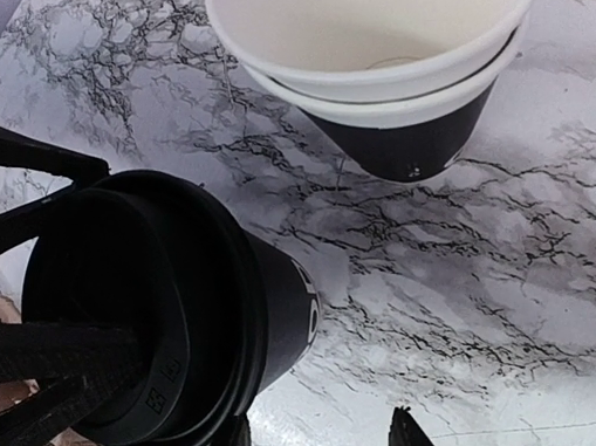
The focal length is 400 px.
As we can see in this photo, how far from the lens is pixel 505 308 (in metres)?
0.171

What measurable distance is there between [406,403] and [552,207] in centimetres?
12.0

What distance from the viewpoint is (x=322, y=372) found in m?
0.195

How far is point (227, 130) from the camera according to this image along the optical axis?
24.0 centimetres

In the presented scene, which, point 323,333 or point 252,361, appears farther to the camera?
point 323,333

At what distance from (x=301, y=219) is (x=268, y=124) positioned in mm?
61

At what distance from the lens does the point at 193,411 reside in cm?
9.3

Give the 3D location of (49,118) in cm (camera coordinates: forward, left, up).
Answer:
(31.3, 22.6, 9.5)

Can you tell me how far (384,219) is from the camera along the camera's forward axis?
19.9 cm

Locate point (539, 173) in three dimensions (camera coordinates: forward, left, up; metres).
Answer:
(0.176, -0.120, 0.025)

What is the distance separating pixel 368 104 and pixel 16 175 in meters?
0.360

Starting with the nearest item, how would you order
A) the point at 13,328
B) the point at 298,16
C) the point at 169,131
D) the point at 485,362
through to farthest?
the point at 13,328
the point at 298,16
the point at 485,362
the point at 169,131

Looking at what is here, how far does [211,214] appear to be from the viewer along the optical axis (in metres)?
0.103

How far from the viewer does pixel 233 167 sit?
23.4 cm

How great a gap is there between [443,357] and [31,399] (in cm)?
16.9

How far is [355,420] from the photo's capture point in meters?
0.185

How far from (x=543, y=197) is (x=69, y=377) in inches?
8.06

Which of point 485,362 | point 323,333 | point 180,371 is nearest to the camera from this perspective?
point 180,371

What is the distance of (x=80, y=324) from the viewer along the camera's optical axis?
7.8 centimetres

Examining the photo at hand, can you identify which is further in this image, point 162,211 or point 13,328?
point 162,211

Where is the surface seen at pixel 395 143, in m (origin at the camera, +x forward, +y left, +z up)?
(0.124, -0.031, 0.025)

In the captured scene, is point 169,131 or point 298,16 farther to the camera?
point 169,131

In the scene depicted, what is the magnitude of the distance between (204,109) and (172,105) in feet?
0.092
